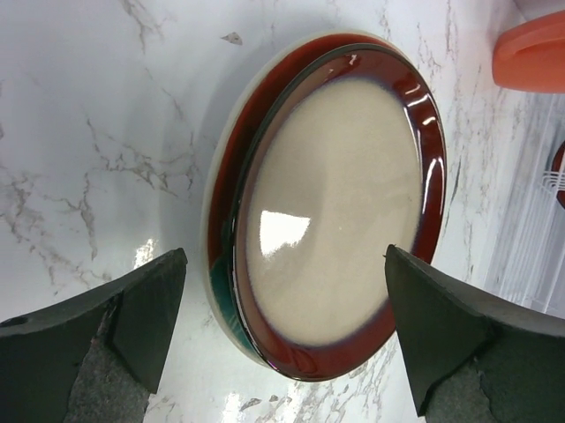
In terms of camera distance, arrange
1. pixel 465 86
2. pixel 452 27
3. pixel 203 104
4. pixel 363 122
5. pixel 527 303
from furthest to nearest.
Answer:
pixel 527 303
pixel 465 86
pixel 452 27
pixel 363 122
pixel 203 104

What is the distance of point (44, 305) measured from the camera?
14.3 centimetres

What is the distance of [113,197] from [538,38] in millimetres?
396

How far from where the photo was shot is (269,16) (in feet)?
0.61

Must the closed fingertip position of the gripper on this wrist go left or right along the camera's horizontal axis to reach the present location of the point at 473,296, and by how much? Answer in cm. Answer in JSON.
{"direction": "right", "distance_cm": 5.1}

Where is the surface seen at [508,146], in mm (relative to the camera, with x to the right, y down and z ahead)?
(297, -89, 461)

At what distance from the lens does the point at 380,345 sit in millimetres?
249

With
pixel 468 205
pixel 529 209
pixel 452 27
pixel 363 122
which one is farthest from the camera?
pixel 529 209

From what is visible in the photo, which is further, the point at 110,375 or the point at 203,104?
the point at 203,104

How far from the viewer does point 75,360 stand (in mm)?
73

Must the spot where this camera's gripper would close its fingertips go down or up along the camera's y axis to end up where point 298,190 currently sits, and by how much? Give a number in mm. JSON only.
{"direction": "up", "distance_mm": 31}

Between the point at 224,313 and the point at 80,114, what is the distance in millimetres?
106

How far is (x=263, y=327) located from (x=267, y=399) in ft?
0.32

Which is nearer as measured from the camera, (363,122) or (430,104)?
(363,122)

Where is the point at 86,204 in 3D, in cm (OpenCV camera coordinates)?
(-8.6, -0.3, 14.6)

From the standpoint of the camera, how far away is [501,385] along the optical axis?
68 mm

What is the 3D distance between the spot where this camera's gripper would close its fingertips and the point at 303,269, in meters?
0.07

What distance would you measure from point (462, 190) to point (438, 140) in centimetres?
16.2

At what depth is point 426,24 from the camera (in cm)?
28.3

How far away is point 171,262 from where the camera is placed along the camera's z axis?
0.433 feet

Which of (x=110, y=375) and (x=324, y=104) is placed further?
(x=324, y=104)

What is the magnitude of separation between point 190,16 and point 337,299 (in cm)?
18.6

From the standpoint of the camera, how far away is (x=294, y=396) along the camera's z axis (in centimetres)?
26.5

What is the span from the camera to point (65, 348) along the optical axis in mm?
70

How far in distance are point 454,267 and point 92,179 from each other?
1.330 feet

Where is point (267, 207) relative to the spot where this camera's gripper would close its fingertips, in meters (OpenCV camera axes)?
(-0.009, -0.021, 0.036)

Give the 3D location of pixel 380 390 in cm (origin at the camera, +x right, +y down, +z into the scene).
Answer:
(9.7, 18.6, 35.8)
